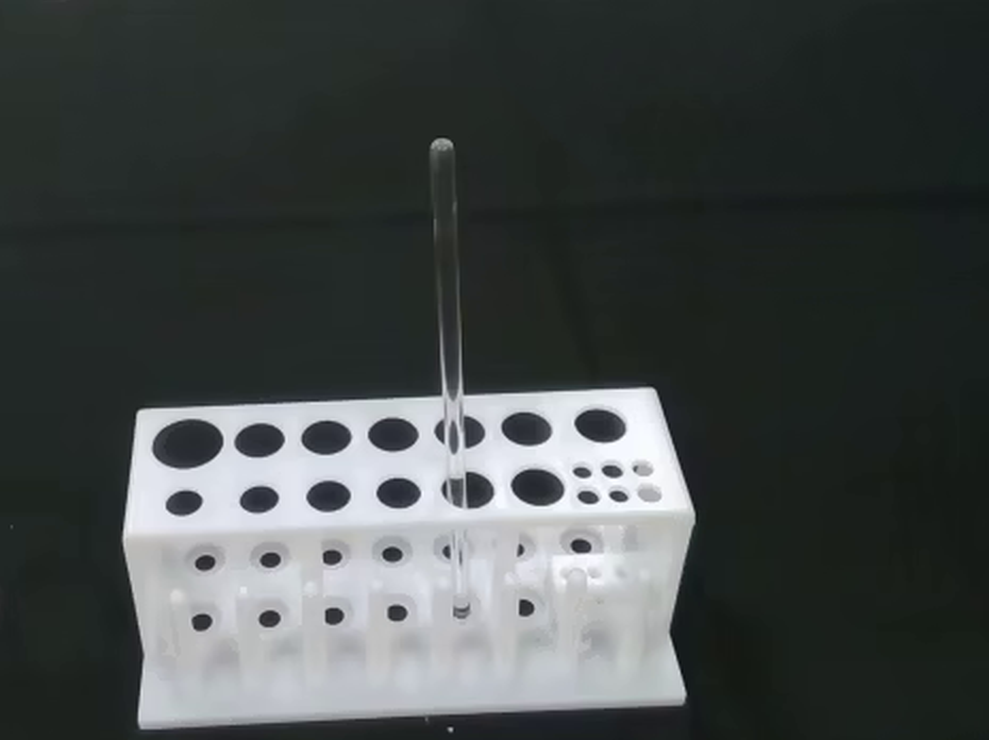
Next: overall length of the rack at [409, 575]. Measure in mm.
226 mm
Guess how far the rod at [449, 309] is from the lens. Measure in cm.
47.6 cm
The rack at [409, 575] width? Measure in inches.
5.2 in
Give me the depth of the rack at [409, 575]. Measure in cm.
54.9 cm
